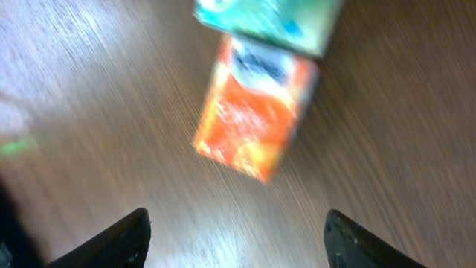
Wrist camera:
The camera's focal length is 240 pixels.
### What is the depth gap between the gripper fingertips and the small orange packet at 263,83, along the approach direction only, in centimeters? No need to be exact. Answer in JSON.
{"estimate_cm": 6}

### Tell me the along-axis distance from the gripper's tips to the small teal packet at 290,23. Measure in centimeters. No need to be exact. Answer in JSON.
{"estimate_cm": 7}

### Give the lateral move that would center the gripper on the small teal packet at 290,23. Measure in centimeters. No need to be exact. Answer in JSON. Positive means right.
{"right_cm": 3}

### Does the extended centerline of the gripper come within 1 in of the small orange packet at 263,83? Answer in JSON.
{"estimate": false}

